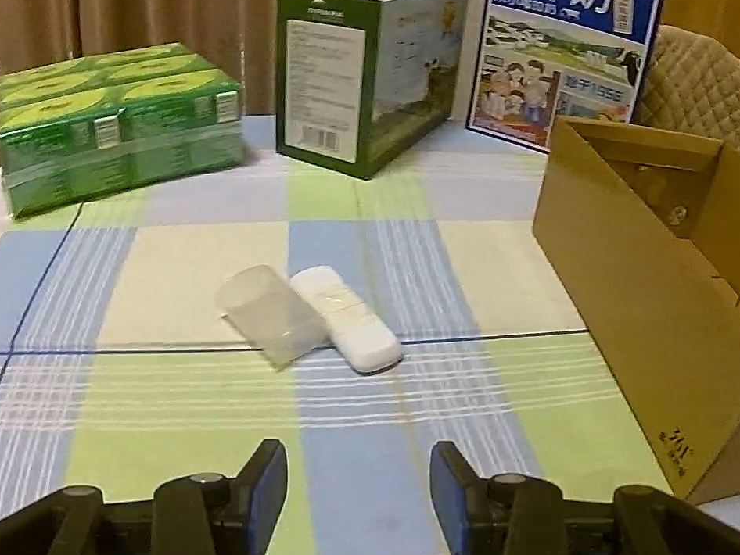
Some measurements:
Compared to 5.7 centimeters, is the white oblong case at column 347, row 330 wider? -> No.
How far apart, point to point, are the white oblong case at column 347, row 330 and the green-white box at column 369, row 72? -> About 29.0 centimeters.
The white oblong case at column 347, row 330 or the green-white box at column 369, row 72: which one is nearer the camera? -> The white oblong case.
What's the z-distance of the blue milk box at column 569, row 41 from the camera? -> About 64.5 centimeters.
